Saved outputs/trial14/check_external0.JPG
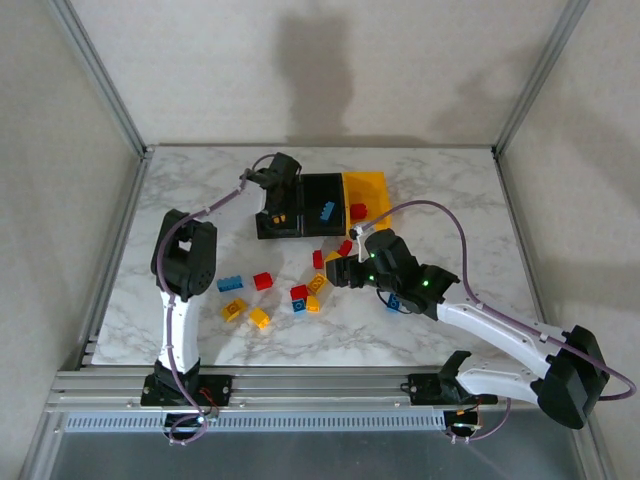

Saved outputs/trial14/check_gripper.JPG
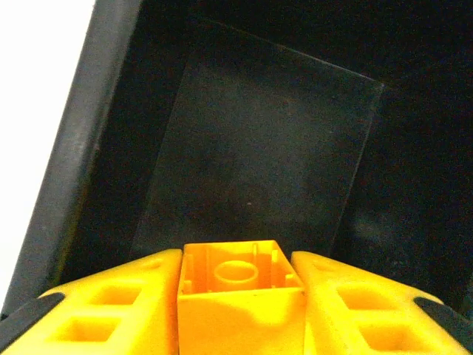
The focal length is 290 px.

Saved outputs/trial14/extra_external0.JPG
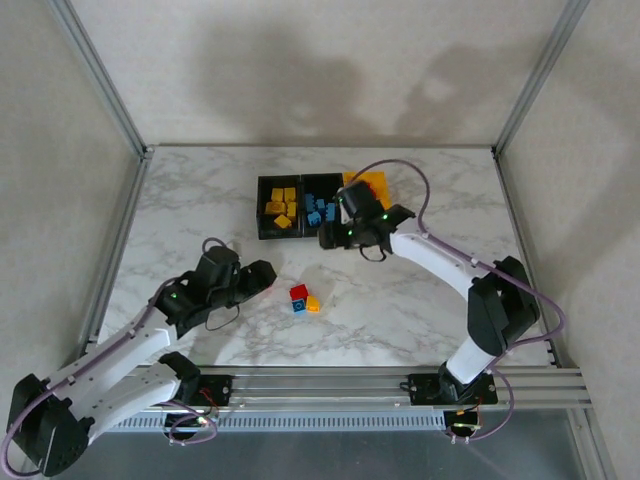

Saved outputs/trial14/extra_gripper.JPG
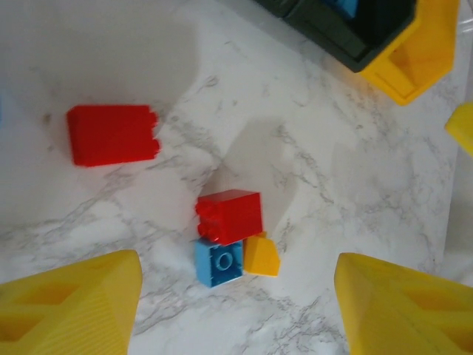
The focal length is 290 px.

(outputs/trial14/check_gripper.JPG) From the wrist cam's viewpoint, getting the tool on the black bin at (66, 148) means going up.
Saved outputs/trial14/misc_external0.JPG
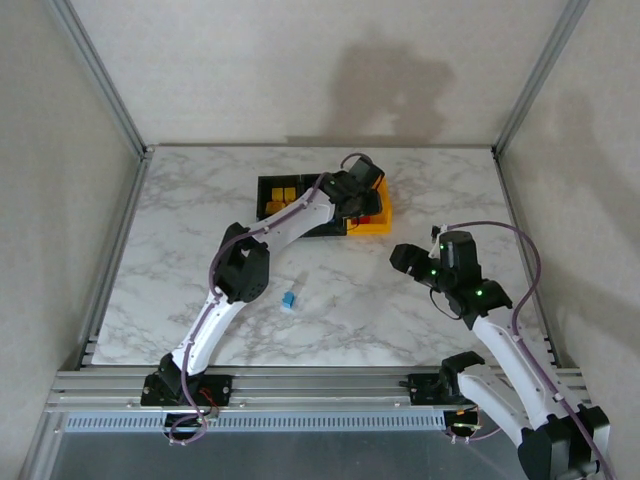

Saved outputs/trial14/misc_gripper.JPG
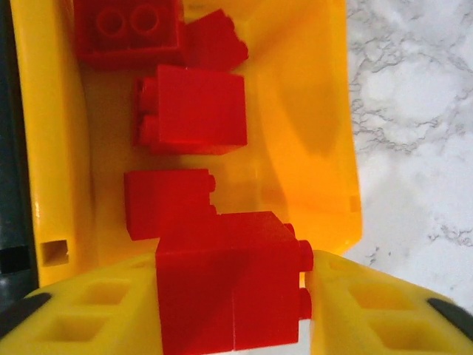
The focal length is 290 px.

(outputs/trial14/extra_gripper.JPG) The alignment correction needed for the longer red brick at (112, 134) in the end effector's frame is 7 cm to the left and 2 cm up.
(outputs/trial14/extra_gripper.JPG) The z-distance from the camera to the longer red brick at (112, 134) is 15 cm.
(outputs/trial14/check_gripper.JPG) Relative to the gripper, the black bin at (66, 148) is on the left.
